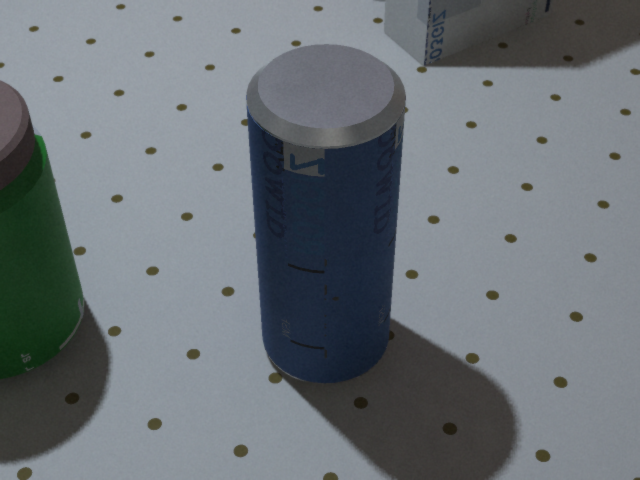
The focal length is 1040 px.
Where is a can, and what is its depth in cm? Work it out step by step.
Location: (325, 207)
Endpoints: (254, 214), (397, 214)
Size in the image = 397 - 254 = 143 px
Actual size: about 5.1 cm
Distance from the camera = focal length * actual size / size in the image = 1040 * 5.1 / 143 = 37.1 cm
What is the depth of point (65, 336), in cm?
42.7
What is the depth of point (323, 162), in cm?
33.3
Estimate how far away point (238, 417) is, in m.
0.413
